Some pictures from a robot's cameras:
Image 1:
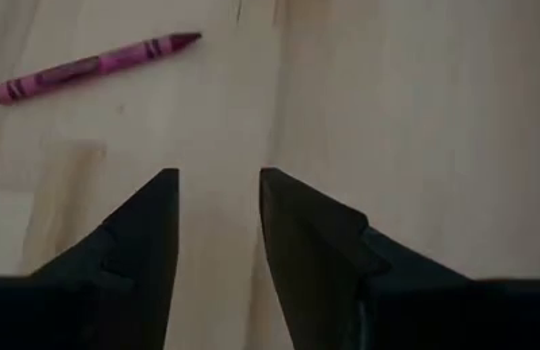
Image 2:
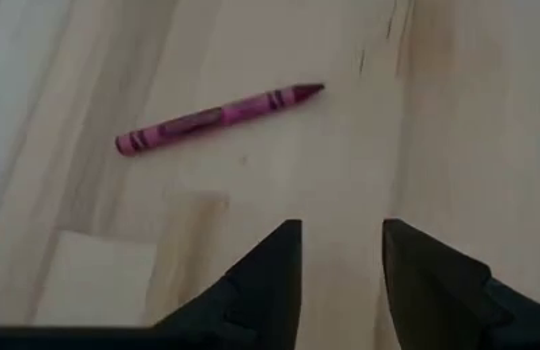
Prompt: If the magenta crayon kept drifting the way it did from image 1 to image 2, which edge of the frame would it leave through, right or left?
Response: Right

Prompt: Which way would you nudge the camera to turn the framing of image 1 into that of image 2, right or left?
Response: Left

